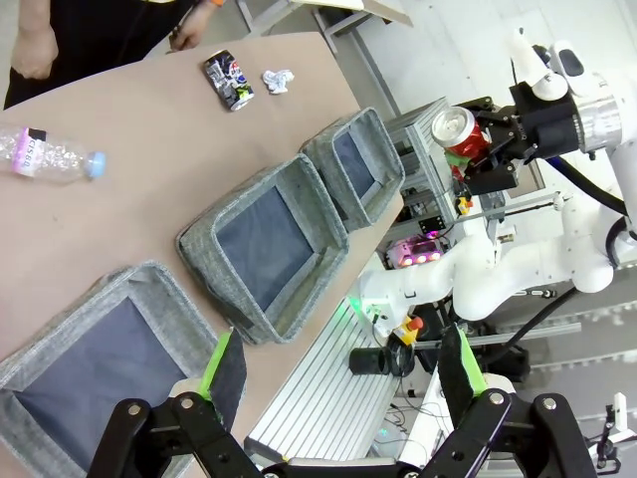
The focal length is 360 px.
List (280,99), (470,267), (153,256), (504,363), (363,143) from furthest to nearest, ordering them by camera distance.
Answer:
(504,363), (363,143), (470,267), (280,99), (153,256)

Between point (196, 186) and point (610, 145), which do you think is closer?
point (610, 145)

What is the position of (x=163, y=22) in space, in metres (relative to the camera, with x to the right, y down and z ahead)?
(-0.302, -0.424, 0.549)

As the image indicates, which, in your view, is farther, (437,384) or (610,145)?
(437,384)

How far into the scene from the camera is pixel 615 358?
7.341ft

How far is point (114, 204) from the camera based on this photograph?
0.43 meters

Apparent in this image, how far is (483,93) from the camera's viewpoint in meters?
3.06

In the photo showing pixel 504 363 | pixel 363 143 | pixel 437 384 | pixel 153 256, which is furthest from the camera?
pixel 504 363

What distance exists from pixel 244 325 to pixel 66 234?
294 mm

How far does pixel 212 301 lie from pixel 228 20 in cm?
213.2

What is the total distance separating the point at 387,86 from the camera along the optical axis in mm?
3576

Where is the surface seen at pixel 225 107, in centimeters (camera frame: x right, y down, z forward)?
(-18.0, -25.7, 62.2)

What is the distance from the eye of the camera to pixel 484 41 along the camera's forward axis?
2.79 meters

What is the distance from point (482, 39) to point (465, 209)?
1951 millimetres

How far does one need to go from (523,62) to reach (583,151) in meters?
0.13

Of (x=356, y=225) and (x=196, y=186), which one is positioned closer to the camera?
(x=196, y=186)

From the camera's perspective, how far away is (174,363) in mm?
453

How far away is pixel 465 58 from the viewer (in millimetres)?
2979

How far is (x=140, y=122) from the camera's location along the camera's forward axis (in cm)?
48.0

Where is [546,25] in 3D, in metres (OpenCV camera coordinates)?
(2.040, -1.993, 2.374)

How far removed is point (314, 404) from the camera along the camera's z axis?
84.7 cm

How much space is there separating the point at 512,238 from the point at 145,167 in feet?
8.90

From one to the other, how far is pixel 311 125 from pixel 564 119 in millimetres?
606
